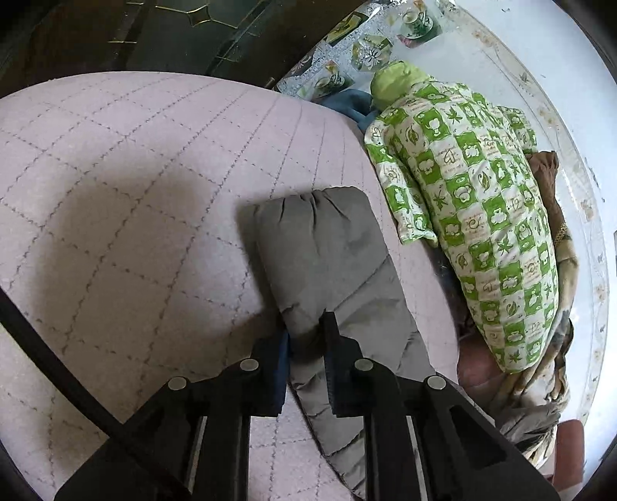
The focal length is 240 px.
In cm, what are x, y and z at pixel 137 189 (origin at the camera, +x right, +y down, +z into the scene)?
(-8.5, -3.4, 9.3)

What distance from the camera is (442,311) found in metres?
0.319

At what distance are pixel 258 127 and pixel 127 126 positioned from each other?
0.388 ft

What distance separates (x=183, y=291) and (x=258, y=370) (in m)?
0.051

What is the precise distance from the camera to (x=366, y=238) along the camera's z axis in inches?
6.08

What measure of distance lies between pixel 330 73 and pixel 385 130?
28.6 cm

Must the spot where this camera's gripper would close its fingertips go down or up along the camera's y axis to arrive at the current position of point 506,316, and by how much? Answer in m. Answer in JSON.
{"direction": "down", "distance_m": 0.053}

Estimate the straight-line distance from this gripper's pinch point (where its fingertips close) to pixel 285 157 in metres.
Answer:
0.139

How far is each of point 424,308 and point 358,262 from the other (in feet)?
0.628

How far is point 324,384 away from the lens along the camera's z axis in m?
0.108

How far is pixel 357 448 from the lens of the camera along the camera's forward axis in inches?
4.29

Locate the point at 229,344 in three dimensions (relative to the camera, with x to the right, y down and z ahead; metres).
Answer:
(-0.036, 0.040, 0.101)

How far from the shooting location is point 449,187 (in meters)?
0.265

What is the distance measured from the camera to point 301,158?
210 mm

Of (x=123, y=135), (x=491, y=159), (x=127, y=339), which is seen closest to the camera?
(x=127, y=339)

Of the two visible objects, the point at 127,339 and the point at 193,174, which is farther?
the point at 193,174

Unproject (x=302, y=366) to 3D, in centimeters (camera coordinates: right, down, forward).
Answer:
(-0.3, 5.5, 11.0)

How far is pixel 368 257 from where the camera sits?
0.147m

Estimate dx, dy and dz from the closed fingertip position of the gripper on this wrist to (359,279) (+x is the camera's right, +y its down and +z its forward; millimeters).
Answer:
(31, -21, 6)

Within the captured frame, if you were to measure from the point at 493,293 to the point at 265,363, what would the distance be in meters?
0.338

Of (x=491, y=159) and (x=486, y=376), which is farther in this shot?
(x=486, y=376)

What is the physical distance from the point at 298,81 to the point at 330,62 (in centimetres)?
9.3

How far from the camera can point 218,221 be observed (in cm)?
12.4

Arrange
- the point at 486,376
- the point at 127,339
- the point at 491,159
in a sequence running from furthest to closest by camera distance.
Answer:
the point at 486,376, the point at 491,159, the point at 127,339

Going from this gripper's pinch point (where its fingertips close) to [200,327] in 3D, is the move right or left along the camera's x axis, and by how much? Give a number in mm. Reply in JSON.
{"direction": "left", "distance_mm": 47}

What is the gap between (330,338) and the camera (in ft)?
0.303

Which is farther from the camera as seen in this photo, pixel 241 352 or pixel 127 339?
pixel 241 352
